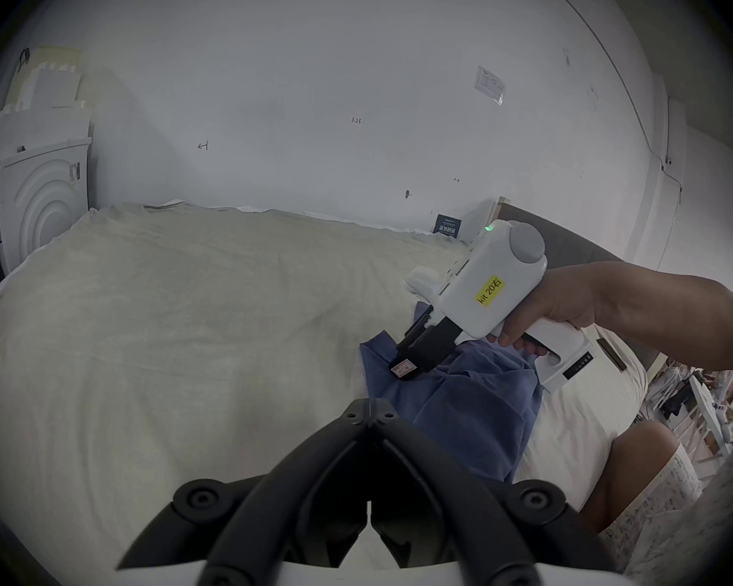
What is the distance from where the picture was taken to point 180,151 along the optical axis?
70.0 centimetres

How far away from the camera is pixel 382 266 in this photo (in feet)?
2.035

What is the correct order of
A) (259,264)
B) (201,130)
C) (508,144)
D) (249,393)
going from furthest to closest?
(508,144)
(201,130)
(259,264)
(249,393)

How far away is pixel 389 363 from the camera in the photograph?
12.12 inches

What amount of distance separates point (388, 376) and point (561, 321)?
21.3cm

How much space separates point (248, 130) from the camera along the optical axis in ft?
2.505

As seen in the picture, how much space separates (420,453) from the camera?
66 millimetres

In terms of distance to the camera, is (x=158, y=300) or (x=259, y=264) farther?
(x=259, y=264)

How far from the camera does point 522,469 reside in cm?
20.8

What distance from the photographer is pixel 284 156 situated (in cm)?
87.1

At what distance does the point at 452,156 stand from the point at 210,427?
137.1 cm

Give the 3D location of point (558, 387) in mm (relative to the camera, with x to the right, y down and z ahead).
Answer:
(211, 104, 197)

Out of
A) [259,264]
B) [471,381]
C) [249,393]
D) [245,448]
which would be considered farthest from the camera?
[259,264]

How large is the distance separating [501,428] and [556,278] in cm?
17.4

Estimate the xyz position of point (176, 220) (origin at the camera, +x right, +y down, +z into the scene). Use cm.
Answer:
(-58.1, -22.3, 56.6)

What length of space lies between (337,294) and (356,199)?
0.754 m

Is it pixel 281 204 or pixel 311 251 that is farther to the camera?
pixel 281 204

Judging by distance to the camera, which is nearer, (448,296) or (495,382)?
(448,296)

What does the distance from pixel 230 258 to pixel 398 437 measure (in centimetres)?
50.8

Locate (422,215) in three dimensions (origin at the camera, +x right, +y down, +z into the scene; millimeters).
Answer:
(297, -410, 1209)

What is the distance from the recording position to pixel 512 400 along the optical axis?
0.823 ft

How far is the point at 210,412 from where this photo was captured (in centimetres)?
19.5

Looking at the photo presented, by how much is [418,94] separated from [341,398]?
1.238 meters
